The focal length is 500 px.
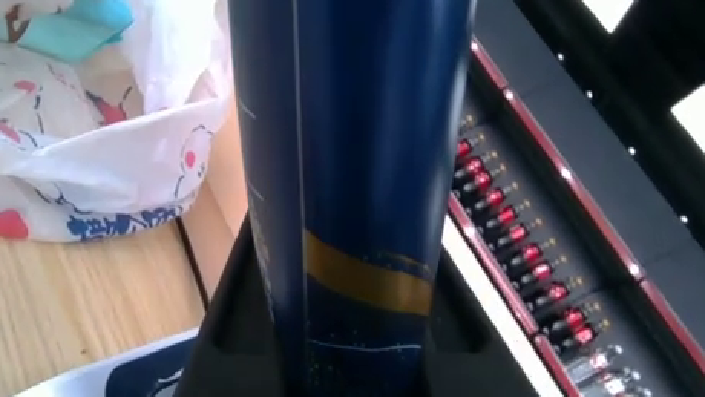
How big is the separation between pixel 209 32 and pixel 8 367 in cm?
26.6

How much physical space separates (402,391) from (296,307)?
22 mm

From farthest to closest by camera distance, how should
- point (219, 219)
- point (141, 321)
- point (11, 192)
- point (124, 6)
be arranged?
point (219, 219) > point (124, 6) > point (141, 321) > point (11, 192)

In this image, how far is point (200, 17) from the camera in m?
0.357

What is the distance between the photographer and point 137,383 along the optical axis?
0.135 meters

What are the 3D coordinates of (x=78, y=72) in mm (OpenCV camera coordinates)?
(-189, -87, 336)

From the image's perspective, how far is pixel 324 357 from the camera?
0.072 m

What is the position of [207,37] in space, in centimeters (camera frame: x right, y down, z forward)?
(-10.5, -11.6, 36.3)

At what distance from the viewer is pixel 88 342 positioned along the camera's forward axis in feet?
0.698

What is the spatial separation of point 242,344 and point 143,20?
0.330m

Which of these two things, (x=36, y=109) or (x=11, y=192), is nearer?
(x=11, y=192)

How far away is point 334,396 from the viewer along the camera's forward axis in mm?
75

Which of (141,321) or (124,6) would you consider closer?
(141,321)

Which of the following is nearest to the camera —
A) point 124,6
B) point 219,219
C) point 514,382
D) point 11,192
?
point 514,382

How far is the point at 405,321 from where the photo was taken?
7.1 centimetres

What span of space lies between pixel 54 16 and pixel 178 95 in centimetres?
10.0

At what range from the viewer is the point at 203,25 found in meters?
0.360

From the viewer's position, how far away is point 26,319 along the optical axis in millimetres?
188

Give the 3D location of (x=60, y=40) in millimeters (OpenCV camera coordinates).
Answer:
(-182, -99, 303)

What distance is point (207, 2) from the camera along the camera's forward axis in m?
0.356

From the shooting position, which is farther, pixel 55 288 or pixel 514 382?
pixel 55 288

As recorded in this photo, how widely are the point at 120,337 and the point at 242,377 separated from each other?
19.4 cm

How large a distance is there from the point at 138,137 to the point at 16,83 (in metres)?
0.069
